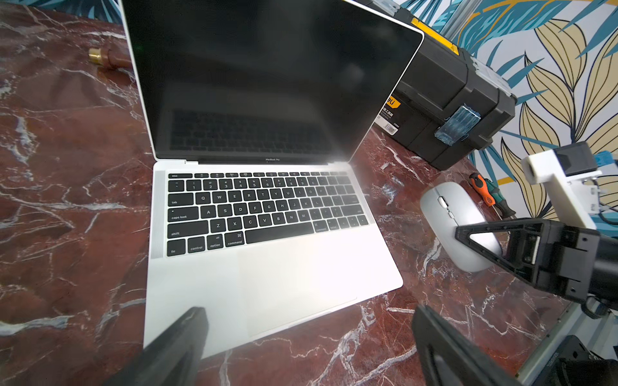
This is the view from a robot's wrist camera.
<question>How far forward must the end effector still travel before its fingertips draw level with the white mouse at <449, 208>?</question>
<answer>Something like 181 mm.</answer>
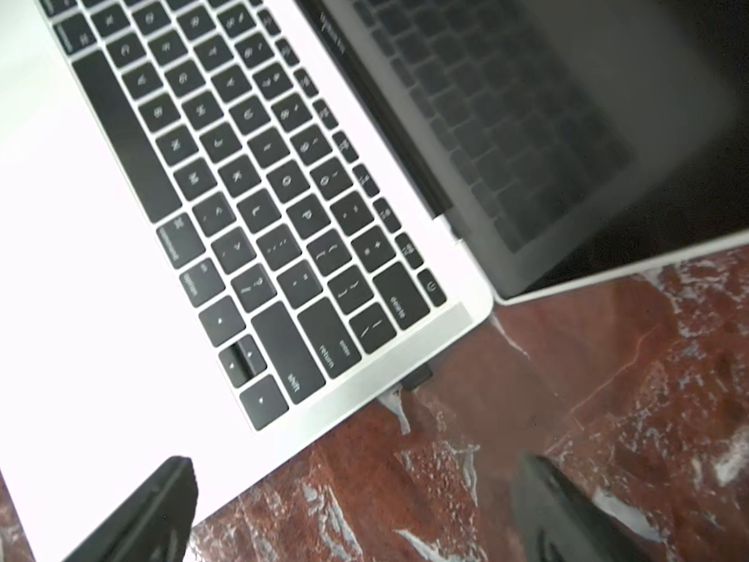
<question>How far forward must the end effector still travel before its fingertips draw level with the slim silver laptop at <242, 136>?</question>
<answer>Something like 137 mm.</answer>
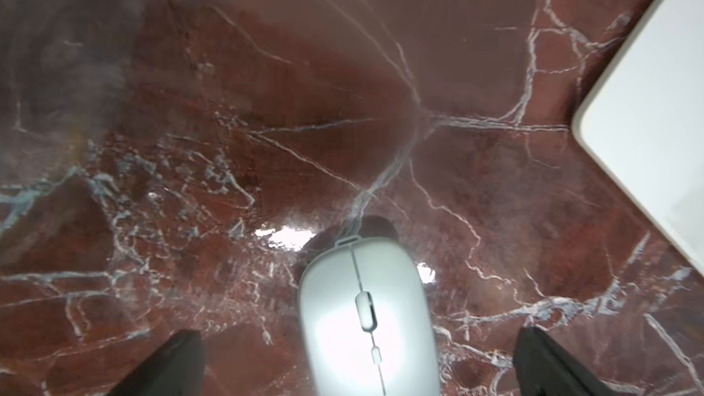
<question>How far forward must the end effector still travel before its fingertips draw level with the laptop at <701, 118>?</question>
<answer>Something like 100 mm.</answer>
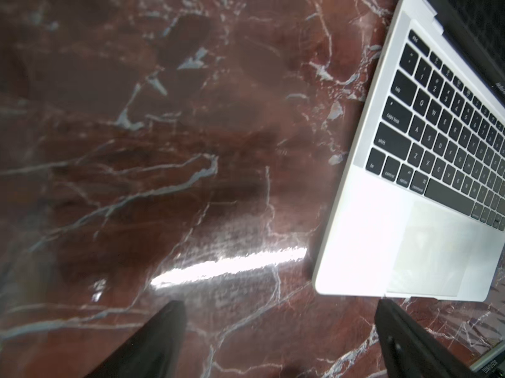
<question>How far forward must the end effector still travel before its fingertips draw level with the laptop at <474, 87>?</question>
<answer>Something like 153 mm.</answer>
